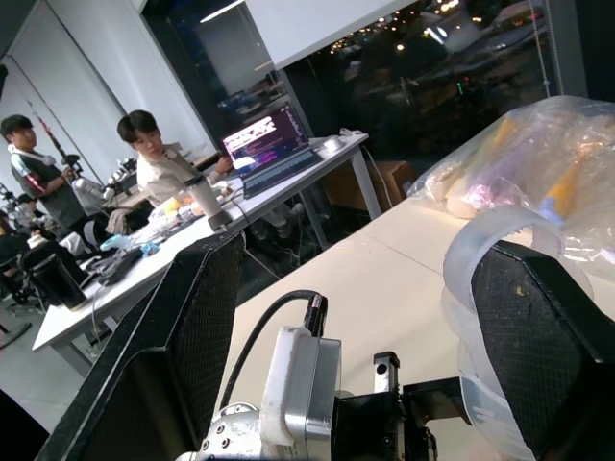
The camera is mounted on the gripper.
Operator: Of the surface at column 505, row 236 and the surface at column 459, row 184, which sits deeper in the scene?
Robot: the surface at column 459, row 184
Operator: Which object has the greater depth, the surface at column 288, row 159 or the surface at column 501, row 230?
Robot: the surface at column 288, row 159
Operator: In terms of distance to the camera, which is greater: the surface at column 551, row 432 or the surface at column 406, row 402?
Robot: the surface at column 406, row 402
Operator: Not the pixel distance, the real one: how far is the surface at column 406, row 402 from the surface at column 584, row 240 in centimeters?
Robot: approx. 36.8 centimeters
